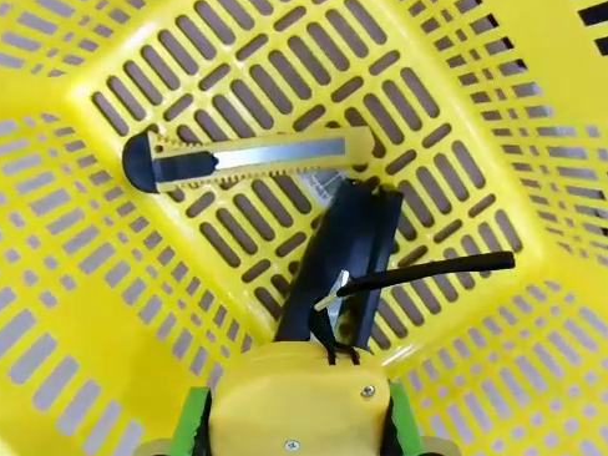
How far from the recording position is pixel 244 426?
11.7 centimetres

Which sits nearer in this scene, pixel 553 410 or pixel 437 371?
pixel 553 410

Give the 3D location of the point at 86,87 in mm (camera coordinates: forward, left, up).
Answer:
(247, 132, 88)

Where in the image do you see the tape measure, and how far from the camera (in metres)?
(290,421), 0.117 metres

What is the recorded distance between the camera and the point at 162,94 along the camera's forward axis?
0.824ft

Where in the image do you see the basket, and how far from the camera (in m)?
[54, 268], 0.167 m

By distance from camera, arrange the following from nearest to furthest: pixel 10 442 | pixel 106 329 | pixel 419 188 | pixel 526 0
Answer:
pixel 10 442, pixel 526 0, pixel 106 329, pixel 419 188

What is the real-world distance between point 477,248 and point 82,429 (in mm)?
248

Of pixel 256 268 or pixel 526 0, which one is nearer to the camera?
pixel 526 0

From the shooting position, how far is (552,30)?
144 millimetres

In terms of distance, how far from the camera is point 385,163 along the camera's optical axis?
26.6 cm

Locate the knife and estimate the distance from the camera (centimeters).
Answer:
(253, 157), 25.1 centimeters

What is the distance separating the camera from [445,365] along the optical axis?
265mm

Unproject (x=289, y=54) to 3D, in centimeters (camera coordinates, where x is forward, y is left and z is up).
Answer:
(24.9, 0.8, 10.1)

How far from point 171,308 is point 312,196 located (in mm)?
104

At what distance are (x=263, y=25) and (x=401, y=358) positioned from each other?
22.8 cm

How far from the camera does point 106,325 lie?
174 mm

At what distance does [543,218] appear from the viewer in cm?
25.7

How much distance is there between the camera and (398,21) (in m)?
0.24

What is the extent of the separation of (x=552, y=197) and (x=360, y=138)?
116 millimetres
